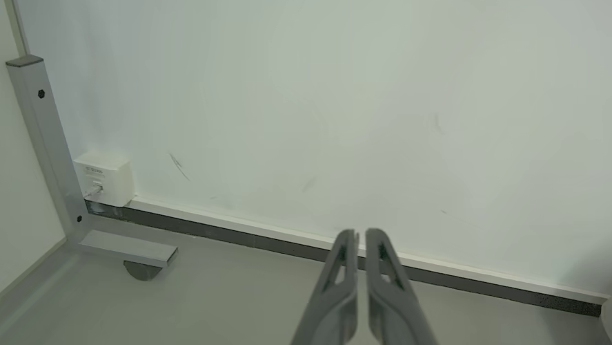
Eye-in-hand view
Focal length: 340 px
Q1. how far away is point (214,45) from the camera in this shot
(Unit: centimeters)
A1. Maybe 61.2 centimeters.

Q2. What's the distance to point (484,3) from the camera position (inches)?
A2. Depth: 19.2 inches.

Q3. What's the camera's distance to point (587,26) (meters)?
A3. Maybe 0.463 meters.

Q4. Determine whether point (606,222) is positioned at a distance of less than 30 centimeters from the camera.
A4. no

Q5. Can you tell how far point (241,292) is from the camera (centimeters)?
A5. I'd estimate 68.5 centimeters.

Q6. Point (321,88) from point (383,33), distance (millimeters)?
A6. Estimated: 134 millimeters.

